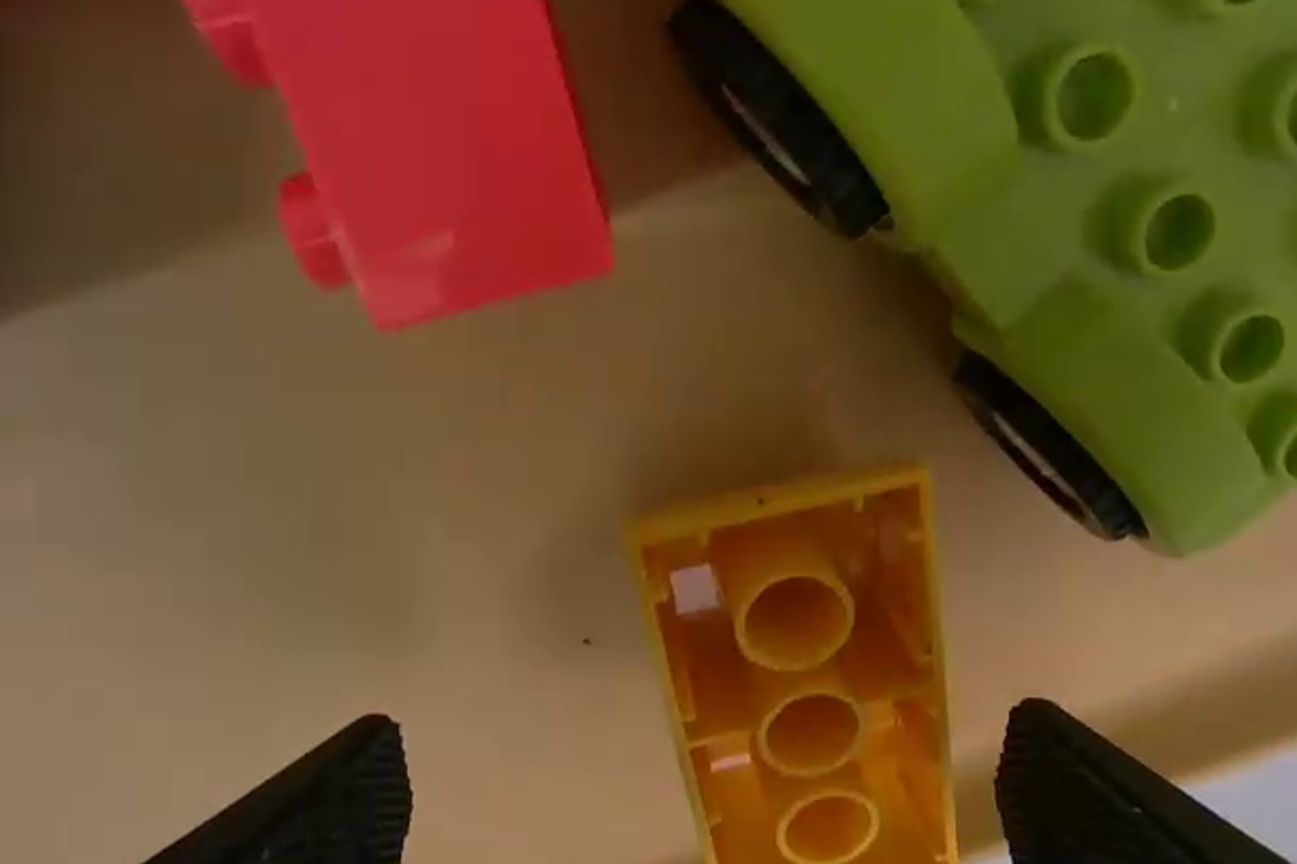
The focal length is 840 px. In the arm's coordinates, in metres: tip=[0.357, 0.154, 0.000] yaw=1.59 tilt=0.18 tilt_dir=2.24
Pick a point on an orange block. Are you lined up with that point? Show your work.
Orange block: at (811, 726)
Going straight down, the gripper lands at: (702, 744)
Offset right in the image ≈ 0.014 m
Offset up in the image ≈ -0.002 m
Image right, in the arm's axes = (cos(yaw), sin(yaw)) = (cos(1.59), sin(1.59)) = (-0.019, 1.000)
Image up, in the arm's axes = (-sin(yaw), cos(yaw)) = (-1.000, -0.019)
Move = offset right × image right + offset up × image up = 0.014 × (-0.019, 1.000) + (-0.002) × (-1.000, -0.019) = (0.002, 0.014) m
Goal = tip + move = (0.357, 0.154) + (0.002, 0.014) = (0.359, 0.168) m
Length of the move = √(0.002² + 0.014²) = 0.014 m
Lined up (within 0.02 m)? 0.014 < 0.02, so yes
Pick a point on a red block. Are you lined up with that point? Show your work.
Red block: at (438, 114)
Going straight down, the gripper lands at: (702, 744)
Offset right in the image ≈ -0.021 m
Offset up in the image ≈ 0.067 m
Image right, in the arm's axes = (cos(yaw), sin(yaw)) = (cos(1.59), sin(1.59)) = (-0.019, 1.000)
Image up, in the arm's axes = (-sin(yaw), cos(yaw)) = (-1.000, -0.019)
Move = offset right × image right + offset up × image up = -0.021 × (-0.019, 1.000) + 0.067 × (-1.000, -0.019) = (-0.067, -0.022) m
Goal = tip + move = (0.357, 0.154) + (-0.067, -0.022) = (0.290, 0.132) m
Length of the move = √((-0.067)² + (-0.022)²) = 0.071 m
Lined up (within 0.02 m)? 0.071 ≥ 0.02, so no
